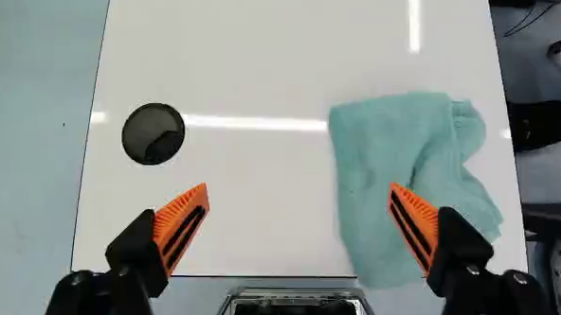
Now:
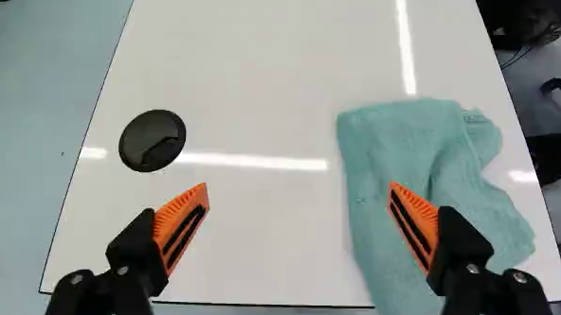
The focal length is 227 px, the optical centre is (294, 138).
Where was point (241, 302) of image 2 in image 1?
[245, 274]
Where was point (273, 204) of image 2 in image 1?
[270, 193]
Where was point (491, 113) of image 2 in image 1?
[481, 102]
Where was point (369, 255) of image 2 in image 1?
[354, 237]
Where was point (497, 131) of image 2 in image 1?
[482, 124]
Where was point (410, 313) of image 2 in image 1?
[385, 283]
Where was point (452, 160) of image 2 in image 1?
[435, 153]
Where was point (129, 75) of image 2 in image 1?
[121, 65]
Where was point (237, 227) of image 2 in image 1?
[239, 213]
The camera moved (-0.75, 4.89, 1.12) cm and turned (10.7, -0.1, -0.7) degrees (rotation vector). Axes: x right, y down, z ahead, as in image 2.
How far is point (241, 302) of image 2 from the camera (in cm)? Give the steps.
Same point in image 1: (245, 274)
Lens distortion: small
Corrected for the turn = (245, 274) rotated by (-10.7, 0.1, 0.7) degrees = (236, 339)
Disparity in y = 339 - 302 = 37 px
Pixels from centre = 339 - 138 = 201 px
Depth = (focal length * move down - pixels from centre * move ahead) / disparity = (227 * 4.89 - 201 * 1.12) / 37 = (1110.03 - 225.12) / 37 = 884.91 / 37 = 23.9 cm
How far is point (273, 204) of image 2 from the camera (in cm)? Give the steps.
Same point in image 1: (270, 193)
Lens distortion: small
Corrected for the turn = (270, 193) rotated by (-10.7, 0.1, 0.7) degrees = (268, 240)
Disparity in y = 240 - 204 = 36 px
Pixels from centre = 240 - 138 = 102 px
Depth = (focal length * move down - pixels from centre * move ahead) / disparity = (227 * 4.89 - 102 * 1.12) / 36 = (1110.03 - 114.24) / 36 = 995.79 / 36 = 27.7 cm
